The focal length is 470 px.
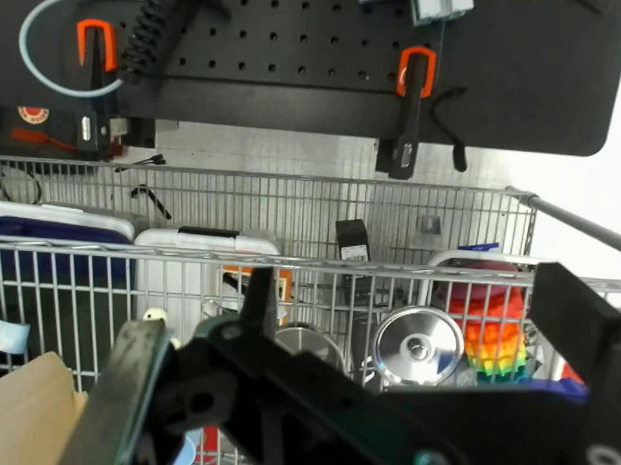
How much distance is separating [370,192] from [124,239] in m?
0.54

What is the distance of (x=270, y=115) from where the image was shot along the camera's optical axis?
0.41m

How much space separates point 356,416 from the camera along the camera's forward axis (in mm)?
84

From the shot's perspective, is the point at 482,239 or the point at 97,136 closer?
the point at 97,136

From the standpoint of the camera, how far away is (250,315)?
124 mm

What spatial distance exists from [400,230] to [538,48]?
2.391 feet

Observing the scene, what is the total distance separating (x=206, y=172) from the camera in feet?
3.79

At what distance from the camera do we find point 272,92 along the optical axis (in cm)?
40.6

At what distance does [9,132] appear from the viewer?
1.08m

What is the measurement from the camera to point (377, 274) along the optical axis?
493mm

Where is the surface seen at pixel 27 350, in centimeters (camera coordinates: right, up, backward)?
(-31.5, -13.2, -53.6)

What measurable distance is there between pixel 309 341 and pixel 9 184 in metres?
1.09

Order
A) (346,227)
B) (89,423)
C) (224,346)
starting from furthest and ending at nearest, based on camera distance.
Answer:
(346,227)
(224,346)
(89,423)

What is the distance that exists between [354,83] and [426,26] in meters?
0.07

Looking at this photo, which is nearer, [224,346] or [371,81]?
[224,346]

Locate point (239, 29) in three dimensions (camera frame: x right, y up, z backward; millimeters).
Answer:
(-59, 167, -392)

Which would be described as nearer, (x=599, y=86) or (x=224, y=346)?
(x=224, y=346)

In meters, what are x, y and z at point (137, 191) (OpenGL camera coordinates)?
(-0.435, 0.103, -1.205)

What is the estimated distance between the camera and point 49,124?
43.11 inches

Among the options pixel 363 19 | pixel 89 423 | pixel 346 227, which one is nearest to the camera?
pixel 89 423

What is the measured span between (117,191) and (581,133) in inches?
42.79

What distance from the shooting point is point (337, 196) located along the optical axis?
44.00 inches

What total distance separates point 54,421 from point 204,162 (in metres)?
0.78
